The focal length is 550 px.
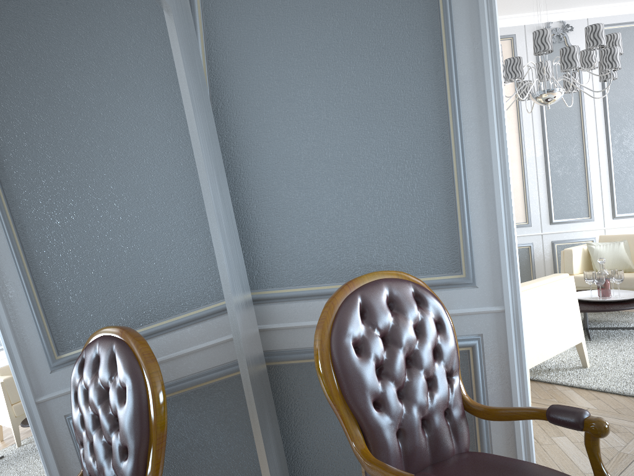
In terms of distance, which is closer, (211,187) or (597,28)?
(211,187)

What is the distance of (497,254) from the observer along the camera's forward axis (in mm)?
1711

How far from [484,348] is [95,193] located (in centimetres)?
133

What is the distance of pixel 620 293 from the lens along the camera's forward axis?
4.04 meters

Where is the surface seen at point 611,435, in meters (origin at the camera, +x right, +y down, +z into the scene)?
(1.21, 0.85, 2.26)

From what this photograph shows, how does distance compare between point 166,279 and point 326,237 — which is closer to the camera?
point 166,279

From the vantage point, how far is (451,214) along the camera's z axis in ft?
5.63

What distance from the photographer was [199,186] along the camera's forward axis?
1.38m

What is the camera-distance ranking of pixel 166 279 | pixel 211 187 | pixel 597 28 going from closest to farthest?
pixel 166 279 → pixel 211 187 → pixel 597 28

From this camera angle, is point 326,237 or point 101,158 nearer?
point 101,158

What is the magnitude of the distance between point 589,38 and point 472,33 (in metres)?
2.25

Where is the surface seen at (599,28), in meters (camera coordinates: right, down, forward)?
(1.78, -1.25, 3.45)

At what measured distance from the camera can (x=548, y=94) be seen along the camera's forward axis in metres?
3.82

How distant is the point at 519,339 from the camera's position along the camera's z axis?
5.66 ft

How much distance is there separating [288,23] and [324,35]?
0.39 ft

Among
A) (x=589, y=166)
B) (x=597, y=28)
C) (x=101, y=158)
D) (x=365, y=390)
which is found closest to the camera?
(x=101, y=158)

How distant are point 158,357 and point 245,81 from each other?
1.08m

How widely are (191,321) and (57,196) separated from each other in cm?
48

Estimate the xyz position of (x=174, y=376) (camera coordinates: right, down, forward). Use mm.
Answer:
(-246, 257, 952)

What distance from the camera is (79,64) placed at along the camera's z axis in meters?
0.83

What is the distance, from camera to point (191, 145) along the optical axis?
1395 mm

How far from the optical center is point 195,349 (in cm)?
109

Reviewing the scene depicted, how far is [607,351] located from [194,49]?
3107 mm
